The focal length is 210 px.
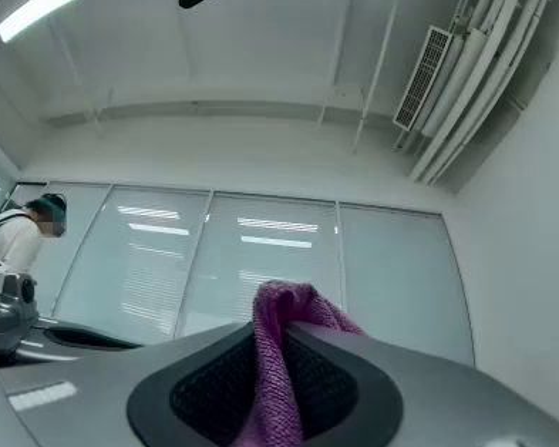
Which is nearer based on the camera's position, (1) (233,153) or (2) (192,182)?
(2) (192,182)

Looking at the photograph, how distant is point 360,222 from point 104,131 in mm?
3125

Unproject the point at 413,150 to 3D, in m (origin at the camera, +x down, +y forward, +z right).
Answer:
(-0.833, 2.201, 1.549)

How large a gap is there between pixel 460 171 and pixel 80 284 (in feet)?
12.06

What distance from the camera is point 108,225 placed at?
153.9 cm

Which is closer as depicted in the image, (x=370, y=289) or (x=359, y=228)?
(x=370, y=289)

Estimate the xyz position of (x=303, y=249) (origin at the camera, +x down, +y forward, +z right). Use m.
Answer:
(0.191, 1.551, 0.176)

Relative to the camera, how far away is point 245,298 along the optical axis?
1360 millimetres

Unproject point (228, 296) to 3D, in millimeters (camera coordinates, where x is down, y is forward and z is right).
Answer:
(485, 1356, -334)

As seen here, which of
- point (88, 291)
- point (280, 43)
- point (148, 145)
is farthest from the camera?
point (148, 145)

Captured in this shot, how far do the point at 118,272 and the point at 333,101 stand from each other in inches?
98.76

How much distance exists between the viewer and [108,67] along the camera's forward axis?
5.219 ft

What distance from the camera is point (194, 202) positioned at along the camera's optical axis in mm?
1693

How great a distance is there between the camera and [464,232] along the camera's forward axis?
167.9cm

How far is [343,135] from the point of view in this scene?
220.3 cm

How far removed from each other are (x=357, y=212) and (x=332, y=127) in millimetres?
1117

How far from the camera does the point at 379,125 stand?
2324 mm

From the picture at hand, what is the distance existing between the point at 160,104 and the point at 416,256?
3.00 meters

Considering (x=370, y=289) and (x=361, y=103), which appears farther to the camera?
(x=361, y=103)

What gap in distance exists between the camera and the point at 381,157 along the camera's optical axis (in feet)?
6.84

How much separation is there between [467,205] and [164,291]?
9.117 ft

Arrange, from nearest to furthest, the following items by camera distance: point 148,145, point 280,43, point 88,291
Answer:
point 88,291 < point 280,43 < point 148,145

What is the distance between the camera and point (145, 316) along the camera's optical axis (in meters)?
1.24
